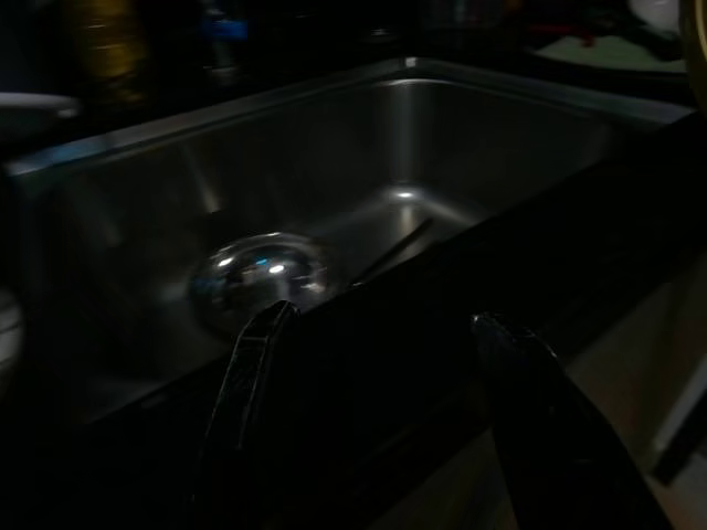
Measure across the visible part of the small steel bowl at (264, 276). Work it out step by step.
True size ~ 15.7 cm
Endpoints: (192, 304), (324, 255)
Size in pixels = sqrt((324 - 192)**2 + (304 - 255)**2) = 141 px
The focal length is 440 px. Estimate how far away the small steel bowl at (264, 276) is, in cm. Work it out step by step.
Depth = focal length * true size / size in pixels = 440 * 15.7 / 141 = 49.0 cm
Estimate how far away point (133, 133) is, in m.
0.48
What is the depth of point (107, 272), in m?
0.47
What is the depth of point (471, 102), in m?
0.57
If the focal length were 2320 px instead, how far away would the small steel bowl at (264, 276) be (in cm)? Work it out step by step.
Depth = focal length * true size / size in pixels = 2320 * 15.7 / 141 = 258.3 cm
